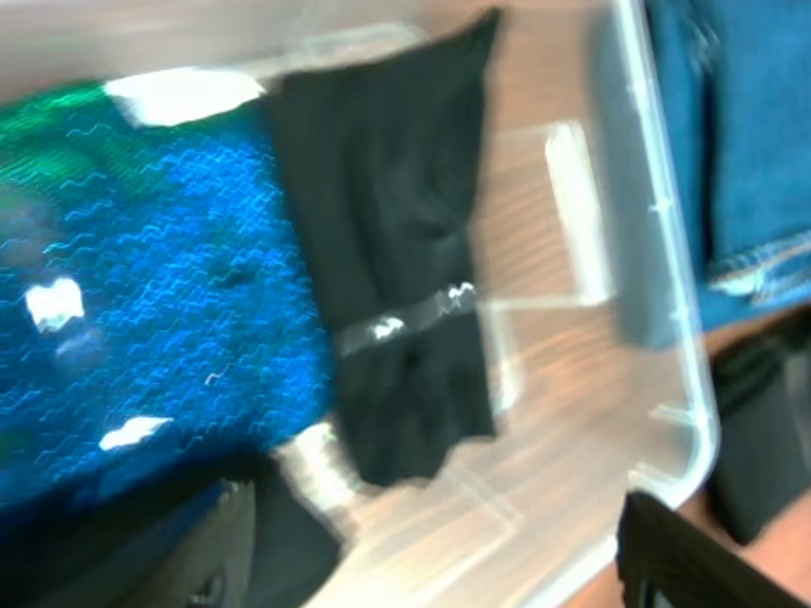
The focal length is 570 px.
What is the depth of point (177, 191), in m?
0.22
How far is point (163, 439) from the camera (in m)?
0.22
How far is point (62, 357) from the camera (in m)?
0.20
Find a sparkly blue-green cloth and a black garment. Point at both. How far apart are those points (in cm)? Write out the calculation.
Sparkly blue-green cloth: at (102, 341), depth ≈ 20.5 cm
Black garment: at (378, 124), depth ≈ 24.5 cm
Offset across the image ≈ 13.3 cm
Depth offset = 24.5 - 20.5 = 4.0 cm
Distance = √(offset across the image² + depth offset²) = √(13.3² + 4.0²) = 13.9 cm
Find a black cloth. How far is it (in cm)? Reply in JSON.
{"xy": [792, 380], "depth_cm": 47.7}
